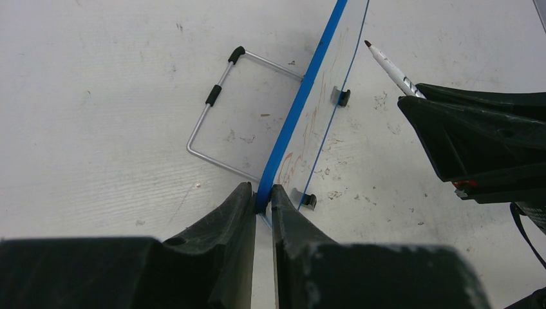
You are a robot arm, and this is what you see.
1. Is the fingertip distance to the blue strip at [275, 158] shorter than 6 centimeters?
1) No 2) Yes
2
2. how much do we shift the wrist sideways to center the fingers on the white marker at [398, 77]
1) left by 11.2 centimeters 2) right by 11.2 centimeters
2
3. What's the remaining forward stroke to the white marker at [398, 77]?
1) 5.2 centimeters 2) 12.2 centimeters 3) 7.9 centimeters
2
